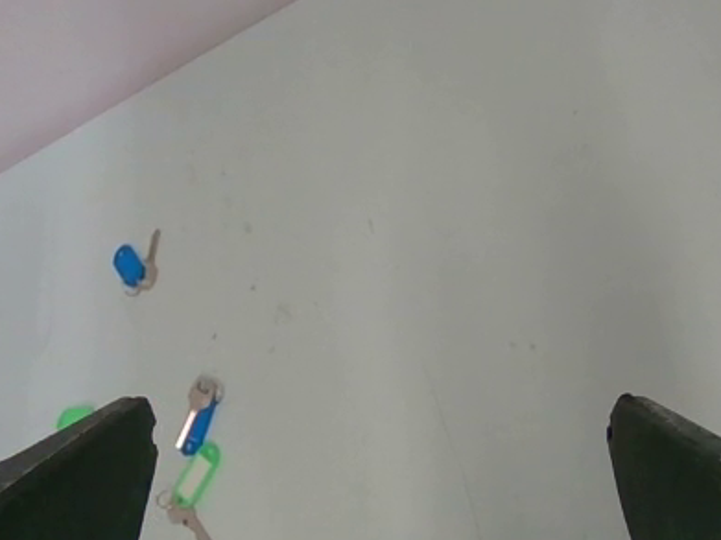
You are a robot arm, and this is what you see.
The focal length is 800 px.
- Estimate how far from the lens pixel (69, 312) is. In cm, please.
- 70.0 centimeters.
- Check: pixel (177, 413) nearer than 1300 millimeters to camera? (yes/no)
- Yes.
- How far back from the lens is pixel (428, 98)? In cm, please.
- 56.1 centimeters.
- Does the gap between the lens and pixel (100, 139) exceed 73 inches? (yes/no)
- No.
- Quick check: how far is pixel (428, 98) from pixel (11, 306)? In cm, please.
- 44.6 centimeters.
